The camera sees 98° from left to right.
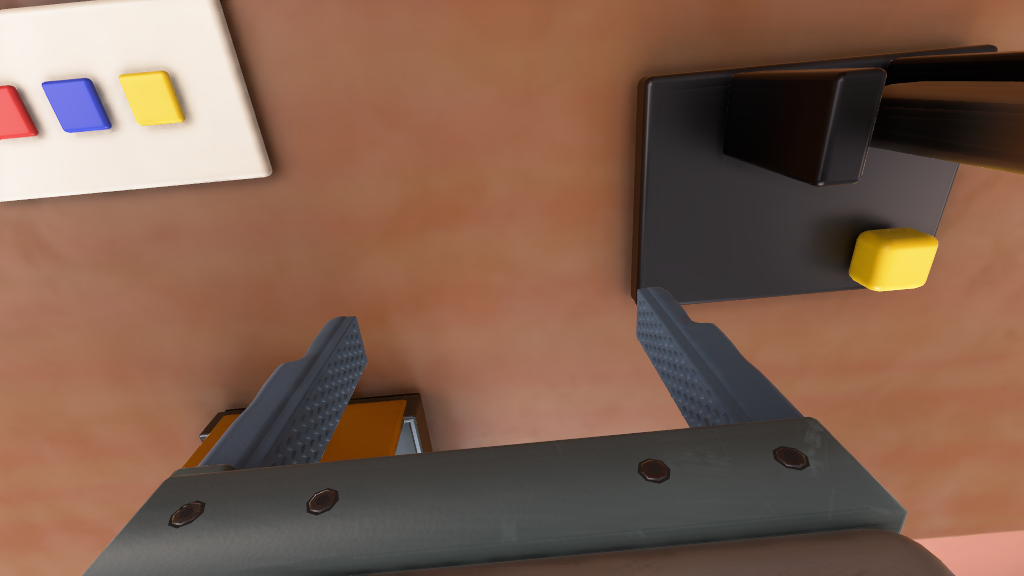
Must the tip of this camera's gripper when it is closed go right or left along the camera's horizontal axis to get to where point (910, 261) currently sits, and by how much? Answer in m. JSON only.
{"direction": "right", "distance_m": 0.198}

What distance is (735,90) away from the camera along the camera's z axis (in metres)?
0.195

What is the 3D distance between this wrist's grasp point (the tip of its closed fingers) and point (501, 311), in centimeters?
10.4

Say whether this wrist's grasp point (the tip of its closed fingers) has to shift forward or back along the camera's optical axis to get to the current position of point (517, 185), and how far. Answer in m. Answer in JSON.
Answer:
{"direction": "forward", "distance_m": 0.072}

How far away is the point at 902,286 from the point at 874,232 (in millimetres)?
30

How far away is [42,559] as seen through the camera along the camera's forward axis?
1.148 feet

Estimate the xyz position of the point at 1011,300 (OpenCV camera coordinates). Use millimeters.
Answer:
(309, 8, 275)

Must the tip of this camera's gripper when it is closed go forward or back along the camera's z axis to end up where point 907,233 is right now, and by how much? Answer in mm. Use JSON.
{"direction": "forward", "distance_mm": 55}

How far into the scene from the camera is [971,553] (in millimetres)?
1674

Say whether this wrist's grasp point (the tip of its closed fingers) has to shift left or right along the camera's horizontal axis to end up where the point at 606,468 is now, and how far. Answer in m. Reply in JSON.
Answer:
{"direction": "right", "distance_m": 0.019}

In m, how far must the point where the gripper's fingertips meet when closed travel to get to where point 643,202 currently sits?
0.110

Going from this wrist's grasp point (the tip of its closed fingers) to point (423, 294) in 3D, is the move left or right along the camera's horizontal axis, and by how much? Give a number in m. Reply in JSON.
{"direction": "left", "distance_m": 0.047}

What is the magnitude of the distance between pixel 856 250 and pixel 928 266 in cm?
2.9

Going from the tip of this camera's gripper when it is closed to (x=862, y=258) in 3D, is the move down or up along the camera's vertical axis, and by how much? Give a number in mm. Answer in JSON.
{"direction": "up", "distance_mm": 29}

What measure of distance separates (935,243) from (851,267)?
34 millimetres

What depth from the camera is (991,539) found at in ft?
5.388

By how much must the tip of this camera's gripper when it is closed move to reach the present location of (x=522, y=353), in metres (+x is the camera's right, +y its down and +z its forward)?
(0.011, 0.028, 0.118)

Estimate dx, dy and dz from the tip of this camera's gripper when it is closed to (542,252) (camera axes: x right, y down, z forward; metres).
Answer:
(0.022, -0.034, 0.089)

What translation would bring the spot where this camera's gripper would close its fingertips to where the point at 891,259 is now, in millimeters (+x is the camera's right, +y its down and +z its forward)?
(188, -28, 51)

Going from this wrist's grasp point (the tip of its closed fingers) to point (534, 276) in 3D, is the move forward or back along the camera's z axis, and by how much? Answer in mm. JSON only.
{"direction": "forward", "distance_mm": 95}
